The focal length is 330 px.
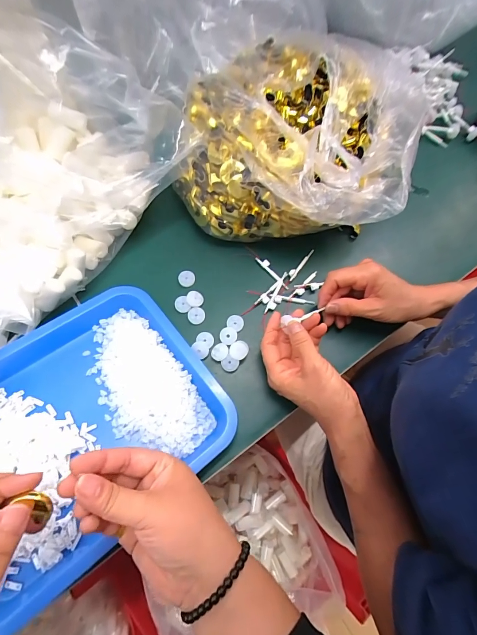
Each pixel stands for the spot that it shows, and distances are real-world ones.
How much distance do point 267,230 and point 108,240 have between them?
0.672ft

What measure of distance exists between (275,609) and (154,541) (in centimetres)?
9.2

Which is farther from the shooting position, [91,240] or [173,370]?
[91,240]

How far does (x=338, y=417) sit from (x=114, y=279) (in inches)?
12.48

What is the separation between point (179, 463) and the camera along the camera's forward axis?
0.872 feet

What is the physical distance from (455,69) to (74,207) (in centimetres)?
64.9

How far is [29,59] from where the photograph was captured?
343 millimetres

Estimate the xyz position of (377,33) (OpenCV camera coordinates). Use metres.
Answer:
(0.240, -0.491, 0.576)

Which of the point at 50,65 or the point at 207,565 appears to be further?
the point at 50,65

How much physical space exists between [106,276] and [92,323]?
0.069 meters

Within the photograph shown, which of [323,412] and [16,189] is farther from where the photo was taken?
[16,189]

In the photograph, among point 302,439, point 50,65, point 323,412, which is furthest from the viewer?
point 302,439

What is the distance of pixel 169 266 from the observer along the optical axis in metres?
0.455

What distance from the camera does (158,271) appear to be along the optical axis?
1.483 ft

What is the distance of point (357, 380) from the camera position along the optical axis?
1.576ft

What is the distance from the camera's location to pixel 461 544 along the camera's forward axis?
0.187 metres

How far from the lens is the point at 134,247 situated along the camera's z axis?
0.440m

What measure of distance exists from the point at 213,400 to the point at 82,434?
0.457 feet

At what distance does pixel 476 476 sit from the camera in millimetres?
197

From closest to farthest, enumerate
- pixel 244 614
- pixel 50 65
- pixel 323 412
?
pixel 244 614 → pixel 323 412 → pixel 50 65

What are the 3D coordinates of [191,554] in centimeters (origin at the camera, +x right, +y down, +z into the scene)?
(-3.0, 15.4, 21.7)

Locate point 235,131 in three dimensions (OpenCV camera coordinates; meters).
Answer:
(-0.004, -0.212, 0.380)

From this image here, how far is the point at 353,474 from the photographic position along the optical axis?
31.2 cm
